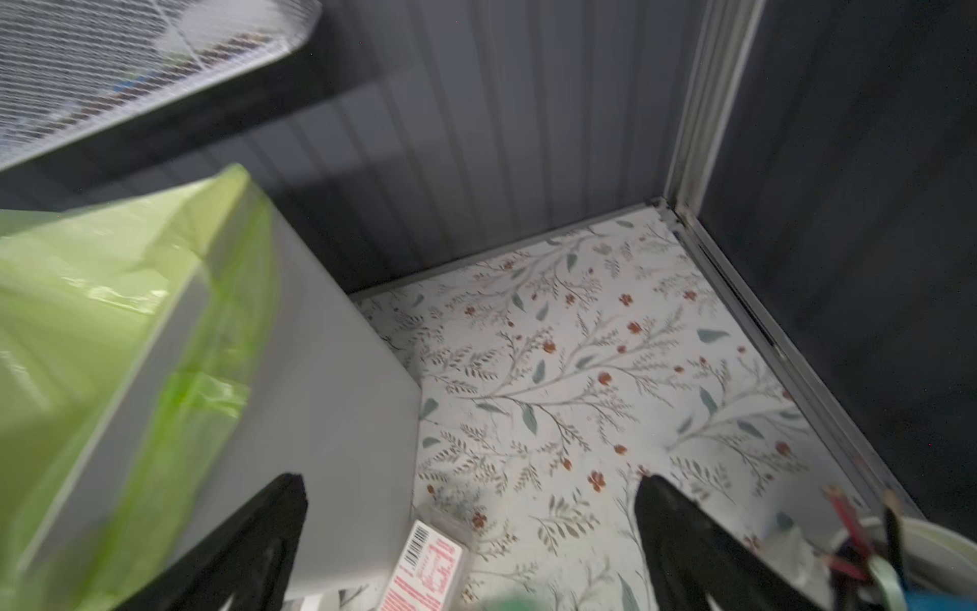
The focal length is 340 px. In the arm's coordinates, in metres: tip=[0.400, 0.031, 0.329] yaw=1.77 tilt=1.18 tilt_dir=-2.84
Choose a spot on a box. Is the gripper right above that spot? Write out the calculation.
Box: at (425, 565)
Spot straight below the gripper: (549, 573)
Error right in the picture ≈ -0.107 m
Error up in the picture ≈ 0.005 m
Picture right, in the arm's axes = (cos(yaw), sin(yaw)) = (cos(1.77), sin(1.77)) = (-0.198, 0.980)
Picture up, in the arm's axes = (-sin(yaw), cos(yaw)) = (-0.980, -0.198)
Move = error right × picture right + error up × picture up = -0.107 × (-0.198, 0.980) + 0.005 × (-0.980, -0.198) = (0.016, -0.106) m
Target = tip + move = (0.400, 0.031) + (0.016, -0.106) = (0.416, -0.075) m
Length of the move = √(0.016² + (-0.106)²) = 0.107 m
Lined up (within 0.02 m)? 0.107 ≥ 0.02, so no
